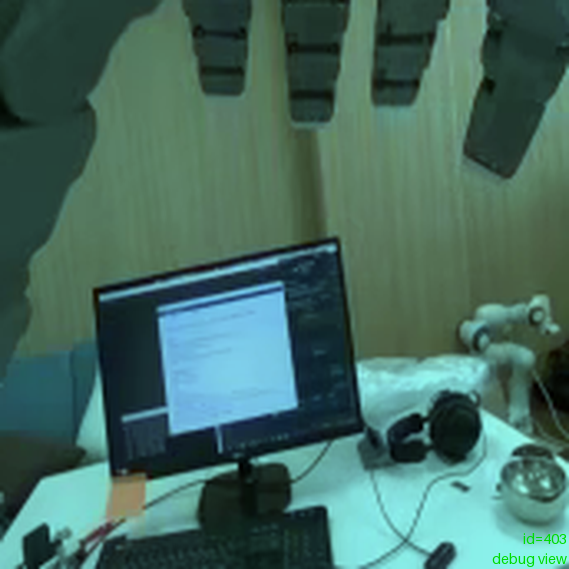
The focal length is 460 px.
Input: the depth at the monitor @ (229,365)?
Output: 0.99 m
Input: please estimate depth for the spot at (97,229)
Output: 2.57 m
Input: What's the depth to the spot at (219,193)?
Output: 2.68 m
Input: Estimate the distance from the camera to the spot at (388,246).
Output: 2.62 m
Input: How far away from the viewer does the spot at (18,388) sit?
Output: 2.32 m
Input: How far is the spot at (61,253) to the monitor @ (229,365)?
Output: 1.94 m
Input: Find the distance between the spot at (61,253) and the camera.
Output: 2.54 m
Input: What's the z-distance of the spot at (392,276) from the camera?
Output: 2.64 m
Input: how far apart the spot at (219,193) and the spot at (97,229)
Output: 0.71 m
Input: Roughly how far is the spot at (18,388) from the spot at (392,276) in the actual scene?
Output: 2.05 m
